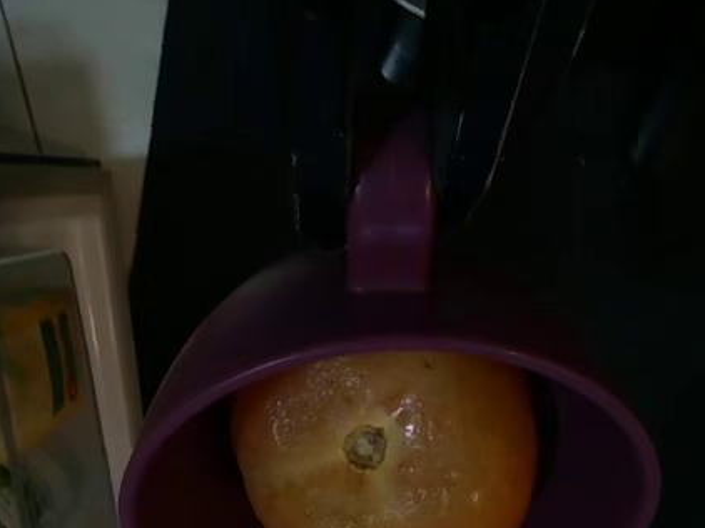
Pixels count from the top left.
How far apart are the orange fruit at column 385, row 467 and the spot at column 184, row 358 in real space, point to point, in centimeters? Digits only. 4.1
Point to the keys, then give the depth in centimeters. keys not visible
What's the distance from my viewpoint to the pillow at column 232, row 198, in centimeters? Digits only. not in this picture
